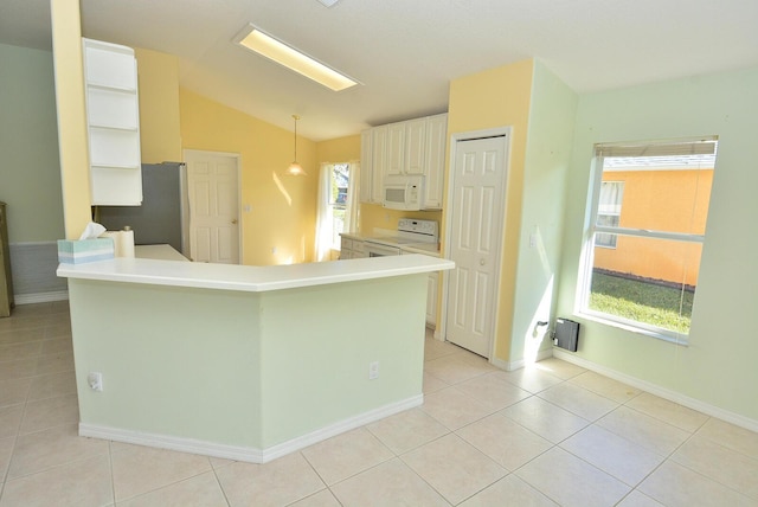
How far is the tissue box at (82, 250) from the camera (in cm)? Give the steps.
Opposite edges: (57, 252), (114, 249)
Physical size ~ 28.4 cm
Size in pixels = sqrt((114 - 57)**2 + (252 - 249)**2) = 57 px
Focal length ~ 400 px
Distance = focal length * physical size / size in pixels = 400 * 28.4 / 57 = 199.3 cm
